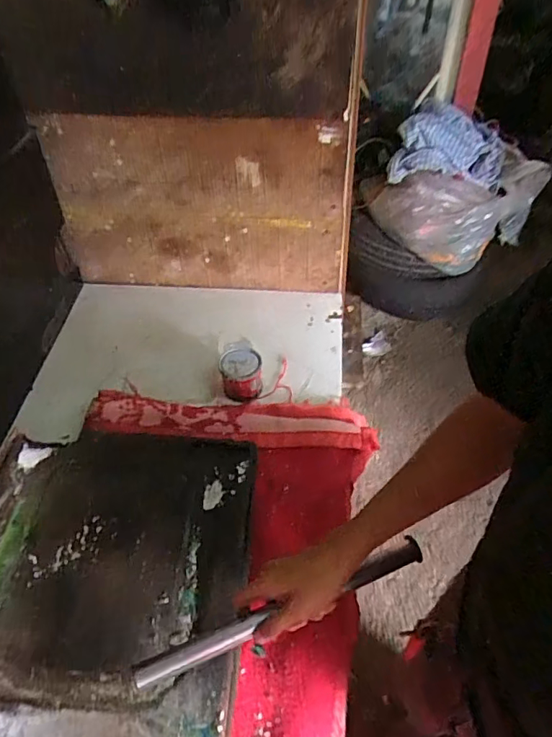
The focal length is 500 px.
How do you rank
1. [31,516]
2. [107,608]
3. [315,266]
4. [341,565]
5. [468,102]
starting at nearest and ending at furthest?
[341,565]
[107,608]
[31,516]
[315,266]
[468,102]

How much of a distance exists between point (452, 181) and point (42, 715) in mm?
1548

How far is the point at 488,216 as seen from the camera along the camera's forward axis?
153.8cm

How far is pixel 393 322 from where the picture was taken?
188.8cm

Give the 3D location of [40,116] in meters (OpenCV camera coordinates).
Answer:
(-0.406, -0.434, 0.859)

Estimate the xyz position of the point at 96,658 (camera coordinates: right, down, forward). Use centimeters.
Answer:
(-20.1, 32.5, 55.8)

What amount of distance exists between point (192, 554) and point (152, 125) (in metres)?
0.668

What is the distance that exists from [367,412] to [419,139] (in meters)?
0.843

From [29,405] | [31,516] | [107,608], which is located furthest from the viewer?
[29,405]

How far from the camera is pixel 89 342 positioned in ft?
3.013

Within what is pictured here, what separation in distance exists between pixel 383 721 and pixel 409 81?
1961mm

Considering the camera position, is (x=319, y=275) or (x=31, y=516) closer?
(x=31, y=516)

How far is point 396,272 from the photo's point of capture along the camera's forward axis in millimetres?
1691

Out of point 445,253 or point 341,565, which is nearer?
point 341,565

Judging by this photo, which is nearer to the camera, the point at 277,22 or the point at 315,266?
the point at 277,22

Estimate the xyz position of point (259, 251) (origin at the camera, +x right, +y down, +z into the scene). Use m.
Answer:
(-0.032, -0.229, 0.976)

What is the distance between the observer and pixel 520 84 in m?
1.863

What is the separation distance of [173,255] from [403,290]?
1015mm

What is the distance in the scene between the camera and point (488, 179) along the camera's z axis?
5.055 ft

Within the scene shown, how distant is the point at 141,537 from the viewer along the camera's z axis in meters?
0.644

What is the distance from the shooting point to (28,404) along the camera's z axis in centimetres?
81.3

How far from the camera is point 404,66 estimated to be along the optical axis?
69.81 inches

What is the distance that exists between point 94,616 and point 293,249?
27.25 inches
